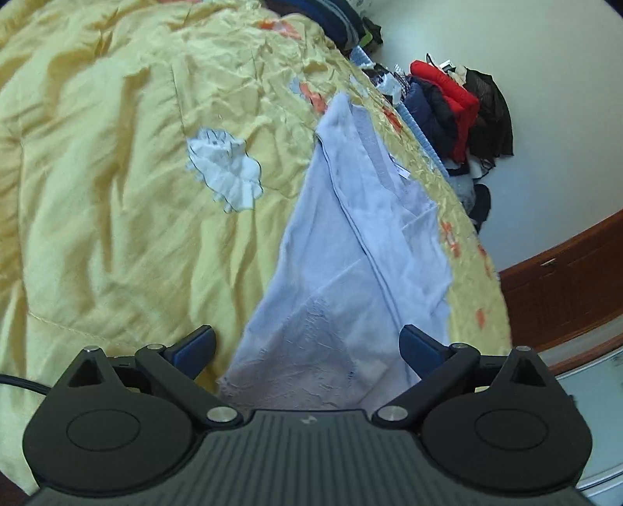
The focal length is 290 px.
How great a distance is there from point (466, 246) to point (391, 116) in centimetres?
40.0

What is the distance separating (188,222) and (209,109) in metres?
0.105

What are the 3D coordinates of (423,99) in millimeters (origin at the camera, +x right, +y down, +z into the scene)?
(673, -937, 1424)

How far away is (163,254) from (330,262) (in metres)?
0.134

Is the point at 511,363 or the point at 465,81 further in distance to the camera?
the point at 465,81

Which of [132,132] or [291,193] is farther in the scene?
[291,193]

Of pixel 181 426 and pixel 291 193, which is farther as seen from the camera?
pixel 291 193

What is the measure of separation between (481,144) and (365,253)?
6.173ft

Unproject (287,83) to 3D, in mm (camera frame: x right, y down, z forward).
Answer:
(-25, -216, 313)

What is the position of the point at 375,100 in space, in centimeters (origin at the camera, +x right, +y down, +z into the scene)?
(16.7, -39.2, 63.1)

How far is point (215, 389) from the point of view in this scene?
0.130m

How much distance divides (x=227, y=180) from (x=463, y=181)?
1.975 m

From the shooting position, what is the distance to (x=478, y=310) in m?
0.588

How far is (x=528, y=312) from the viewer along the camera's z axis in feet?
6.599

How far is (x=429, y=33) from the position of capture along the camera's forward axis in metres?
1.847

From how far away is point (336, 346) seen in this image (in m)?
0.200

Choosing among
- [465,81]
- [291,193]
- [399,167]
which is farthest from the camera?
[465,81]

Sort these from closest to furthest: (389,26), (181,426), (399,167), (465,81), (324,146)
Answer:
(181,426), (324,146), (399,167), (465,81), (389,26)

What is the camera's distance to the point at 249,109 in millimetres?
234

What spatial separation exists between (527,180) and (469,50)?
1.214 m

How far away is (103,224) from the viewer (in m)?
0.115

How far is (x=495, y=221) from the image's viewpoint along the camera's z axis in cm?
204.0

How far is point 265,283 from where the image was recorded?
181 millimetres
